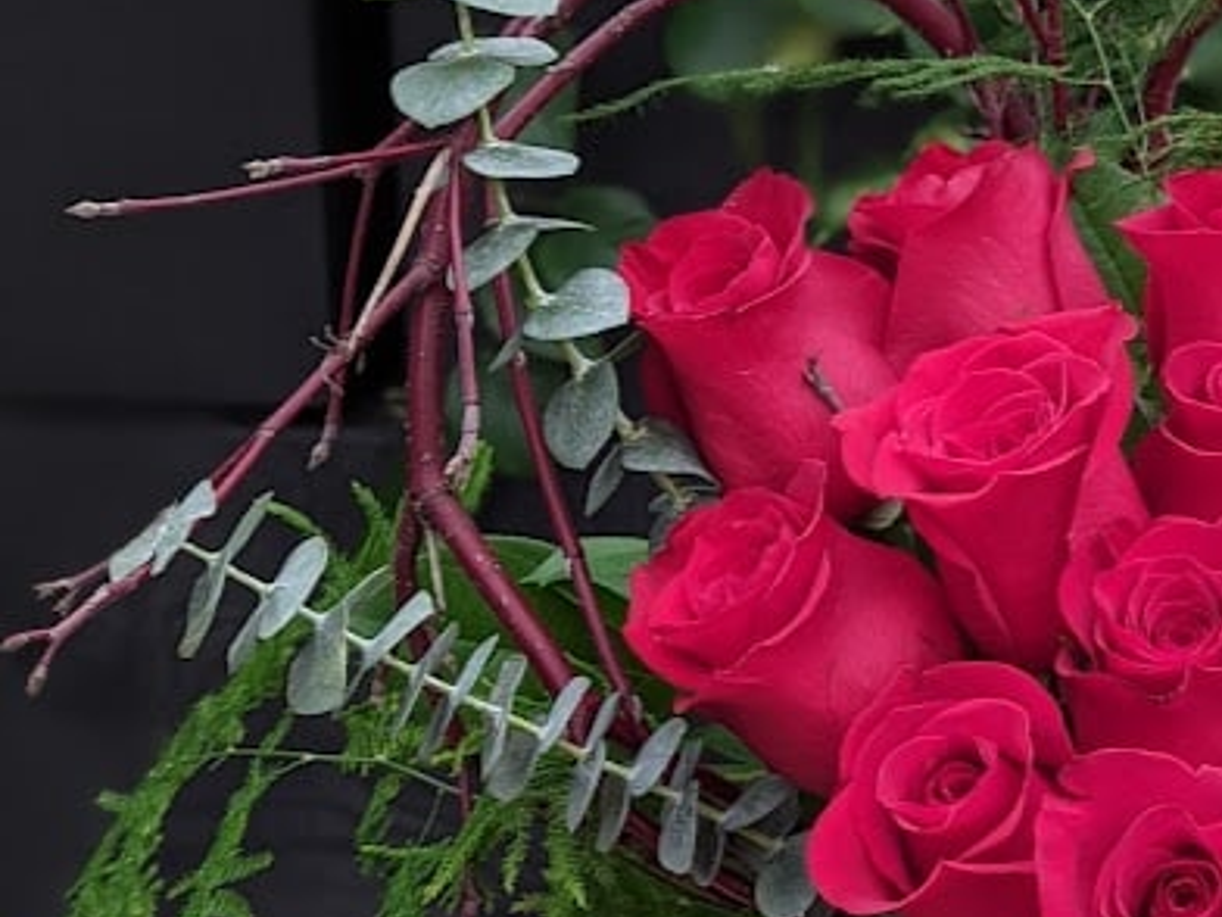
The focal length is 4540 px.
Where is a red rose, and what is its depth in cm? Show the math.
Position in the image: (1005, 466)
Edge pixels: (961, 650), (1036, 322)
Apparent size = √((1036 - 961)² + (650 - 322)²) = 336 px
True size ≈ 7.6 cm
Distance from the camera = focal length · true size / apparent size = 4540 · 7.6 / 336 = 102.7 cm
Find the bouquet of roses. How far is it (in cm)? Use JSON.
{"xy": [1145, 575], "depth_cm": 102.0}
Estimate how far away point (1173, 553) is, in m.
1.02
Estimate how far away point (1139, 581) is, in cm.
102.0
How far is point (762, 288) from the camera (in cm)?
105.7
